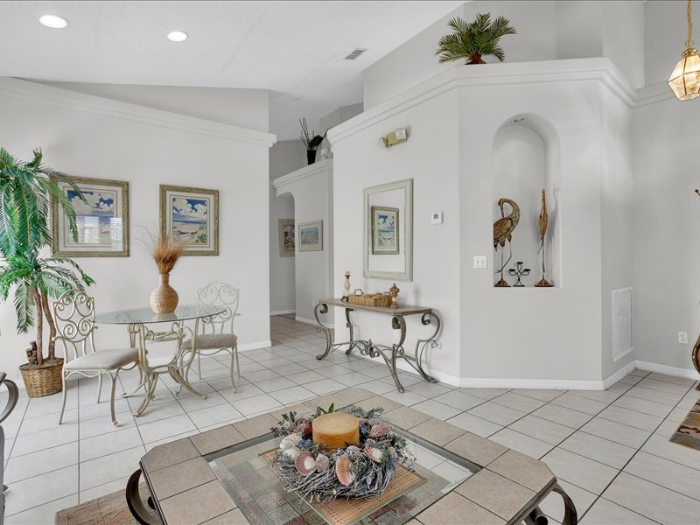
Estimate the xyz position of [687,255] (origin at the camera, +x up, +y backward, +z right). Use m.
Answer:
(0.07, -3.77, 3.39)

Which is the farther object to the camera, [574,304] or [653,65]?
[653,65]

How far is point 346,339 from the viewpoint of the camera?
16.5ft

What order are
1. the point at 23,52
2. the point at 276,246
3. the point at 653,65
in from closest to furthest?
the point at 23,52 → the point at 653,65 → the point at 276,246

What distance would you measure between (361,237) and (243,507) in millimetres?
3679

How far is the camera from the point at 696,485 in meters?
2.03

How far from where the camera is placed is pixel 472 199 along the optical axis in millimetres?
3504

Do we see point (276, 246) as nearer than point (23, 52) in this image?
No

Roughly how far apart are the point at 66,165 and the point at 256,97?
240 cm

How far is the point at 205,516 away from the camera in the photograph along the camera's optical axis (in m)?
1.10

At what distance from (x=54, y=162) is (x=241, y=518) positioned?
420cm

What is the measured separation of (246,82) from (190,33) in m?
1.35

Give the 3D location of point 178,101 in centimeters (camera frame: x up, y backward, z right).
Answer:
(195, -455, -208)

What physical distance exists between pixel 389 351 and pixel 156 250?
8.66ft

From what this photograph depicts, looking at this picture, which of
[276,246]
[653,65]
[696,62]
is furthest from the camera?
[276,246]

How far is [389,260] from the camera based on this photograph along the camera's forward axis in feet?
14.1

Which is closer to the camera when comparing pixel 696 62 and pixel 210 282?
pixel 696 62

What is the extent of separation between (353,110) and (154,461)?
21.3 ft

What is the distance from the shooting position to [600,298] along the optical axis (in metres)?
3.39

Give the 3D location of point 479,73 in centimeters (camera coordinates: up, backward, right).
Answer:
(173, -344, 118)

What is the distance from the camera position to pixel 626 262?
12.9 ft

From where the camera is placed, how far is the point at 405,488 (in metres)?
1.26

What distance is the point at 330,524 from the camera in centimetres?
109
